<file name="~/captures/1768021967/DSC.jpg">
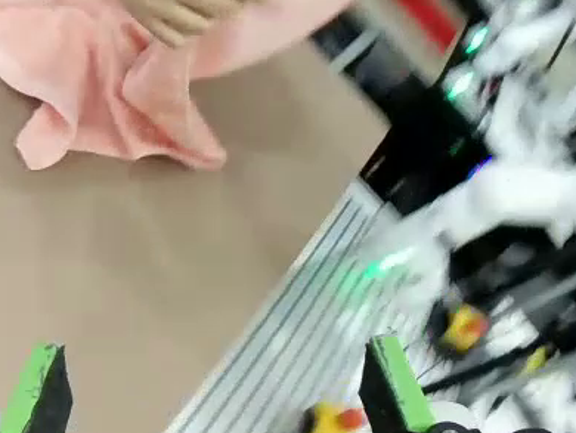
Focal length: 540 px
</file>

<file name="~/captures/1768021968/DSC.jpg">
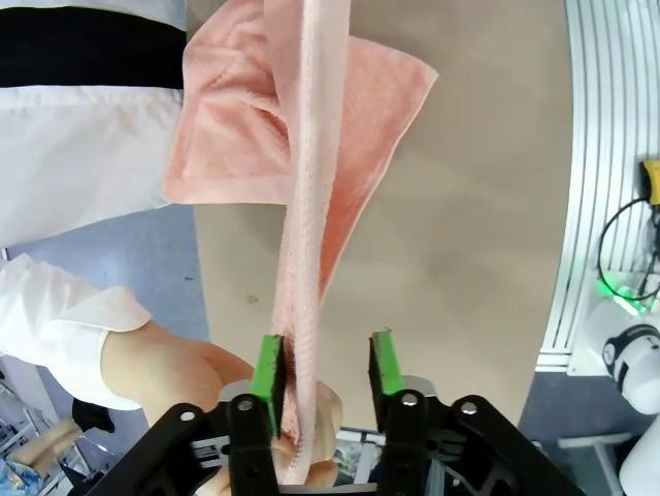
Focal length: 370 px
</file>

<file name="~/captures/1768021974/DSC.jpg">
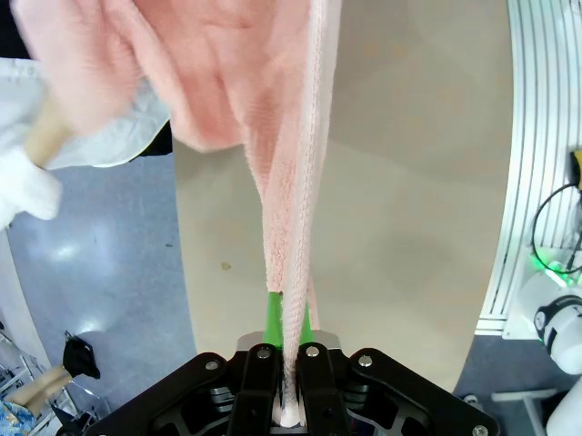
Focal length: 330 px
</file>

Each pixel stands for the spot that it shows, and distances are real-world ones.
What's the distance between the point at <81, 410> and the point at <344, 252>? 157.3 in
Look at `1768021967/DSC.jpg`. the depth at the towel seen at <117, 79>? 30.6 in
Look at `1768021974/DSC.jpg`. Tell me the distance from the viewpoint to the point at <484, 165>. 18.2 in
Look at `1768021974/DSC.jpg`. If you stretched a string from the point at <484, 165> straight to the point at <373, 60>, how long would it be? 9.6 in
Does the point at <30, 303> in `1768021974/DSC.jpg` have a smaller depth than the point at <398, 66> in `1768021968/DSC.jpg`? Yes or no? No
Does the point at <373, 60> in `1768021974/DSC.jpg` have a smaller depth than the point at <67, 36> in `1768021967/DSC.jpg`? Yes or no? Yes
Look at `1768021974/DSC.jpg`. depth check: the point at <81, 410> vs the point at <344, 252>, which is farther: The point at <81, 410>
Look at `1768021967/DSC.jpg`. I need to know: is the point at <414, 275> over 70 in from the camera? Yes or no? No
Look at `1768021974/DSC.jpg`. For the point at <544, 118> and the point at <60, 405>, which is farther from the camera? The point at <60, 405>
